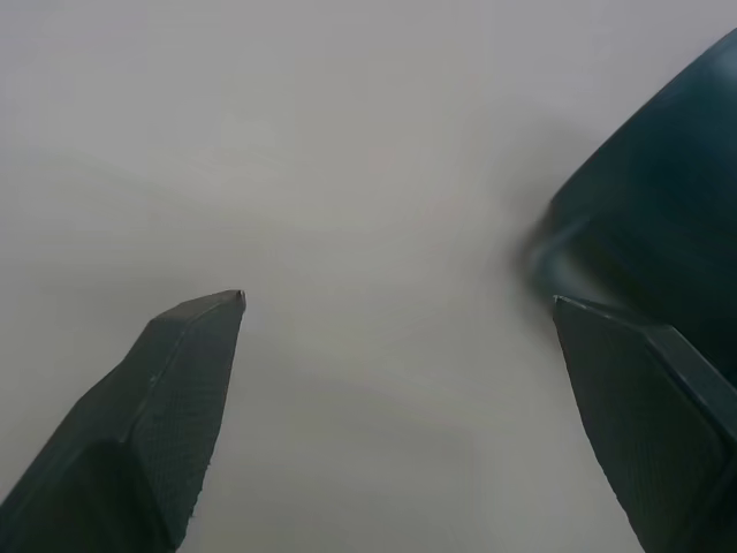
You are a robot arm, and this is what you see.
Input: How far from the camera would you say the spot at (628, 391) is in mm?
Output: about 72 mm
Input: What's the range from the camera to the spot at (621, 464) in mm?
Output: about 73 mm
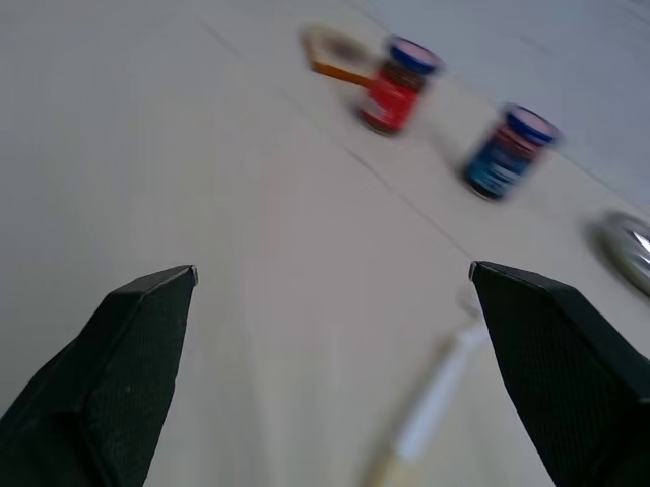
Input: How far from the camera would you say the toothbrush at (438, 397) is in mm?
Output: about 212 mm
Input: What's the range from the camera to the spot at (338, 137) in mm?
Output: about 407 mm
